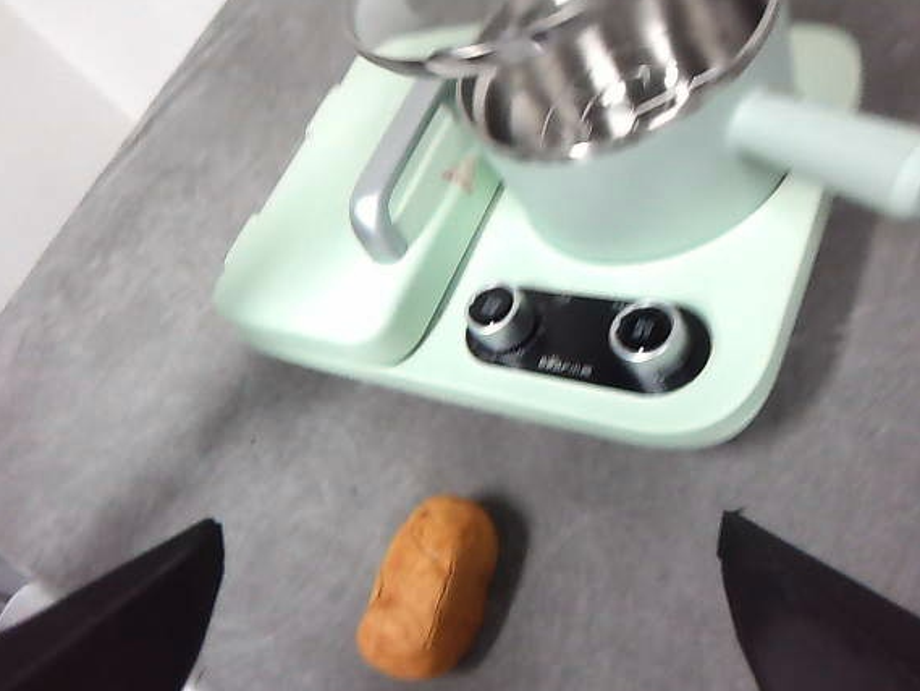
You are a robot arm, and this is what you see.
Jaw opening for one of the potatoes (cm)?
5.9
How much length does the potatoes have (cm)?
9.1
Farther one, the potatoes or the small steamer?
potatoes
